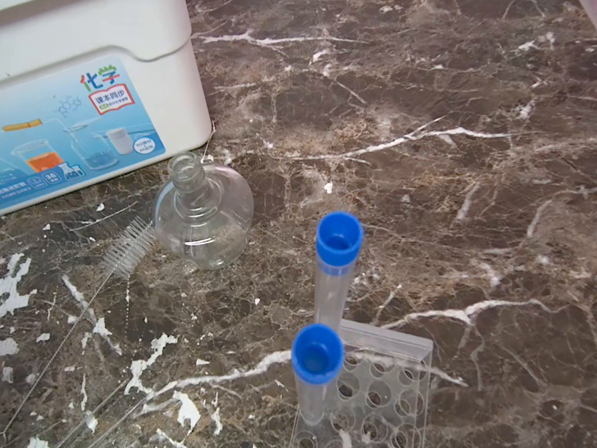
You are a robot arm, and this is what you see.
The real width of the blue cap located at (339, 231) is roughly 1.6 centimetres.
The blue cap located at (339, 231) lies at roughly 12.4 centimetres from the camera.
